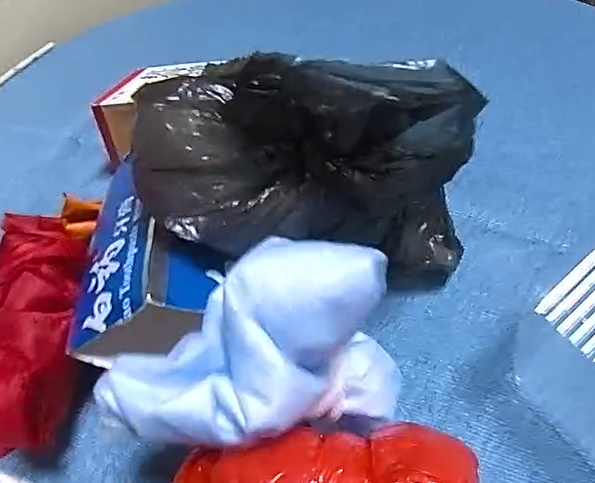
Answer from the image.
the point at (133, 374) observed depth - 102 millimetres
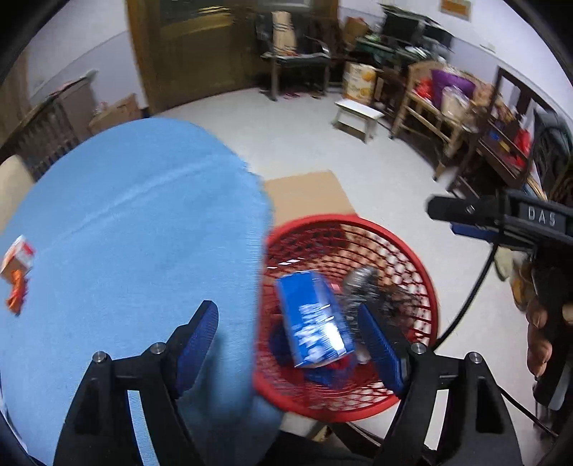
the point at (328, 156) observed depth - 1252 millimetres
